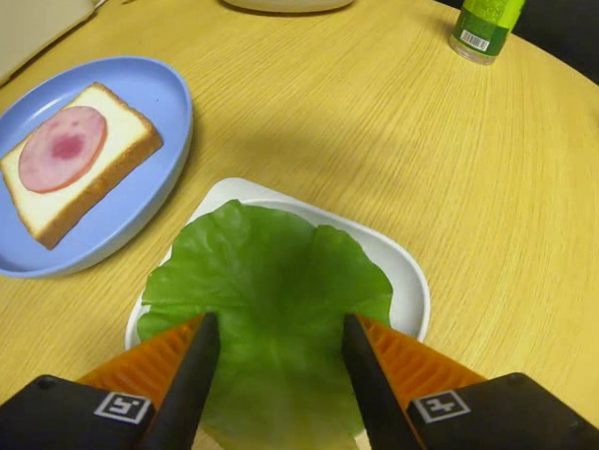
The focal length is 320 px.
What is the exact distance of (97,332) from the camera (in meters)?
0.168

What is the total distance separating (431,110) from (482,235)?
131mm

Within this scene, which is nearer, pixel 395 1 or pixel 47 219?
pixel 47 219

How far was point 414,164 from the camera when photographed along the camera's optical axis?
22.2 centimetres

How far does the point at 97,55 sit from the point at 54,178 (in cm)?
24.4

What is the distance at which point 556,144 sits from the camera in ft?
0.790

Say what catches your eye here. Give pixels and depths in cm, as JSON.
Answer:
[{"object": "table", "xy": [513, 168], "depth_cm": 22.5}, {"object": "greens", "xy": [269, 295], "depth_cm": 15.4}, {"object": "white tray", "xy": [405, 277], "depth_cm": 17.6}, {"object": "blue plate", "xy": [139, 85], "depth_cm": 22.6}]

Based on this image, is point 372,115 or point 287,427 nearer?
point 287,427

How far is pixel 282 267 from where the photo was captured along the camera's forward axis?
159 millimetres

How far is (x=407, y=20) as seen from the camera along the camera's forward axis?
0.318 m

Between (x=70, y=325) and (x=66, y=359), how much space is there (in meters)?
0.030

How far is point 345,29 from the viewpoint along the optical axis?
30.1cm

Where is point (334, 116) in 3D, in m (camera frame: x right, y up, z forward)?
(0.029, 0.098, 0.241)

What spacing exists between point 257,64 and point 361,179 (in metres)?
0.170

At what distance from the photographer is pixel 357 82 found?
25.9cm

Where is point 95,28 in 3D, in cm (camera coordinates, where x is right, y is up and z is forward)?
(-30.3, 33.0, 31.9)

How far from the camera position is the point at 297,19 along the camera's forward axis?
31.0cm

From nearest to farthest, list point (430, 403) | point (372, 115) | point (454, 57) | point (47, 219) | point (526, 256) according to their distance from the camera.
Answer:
point (430, 403)
point (47, 219)
point (526, 256)
point (372, 115)
point (454, 57)
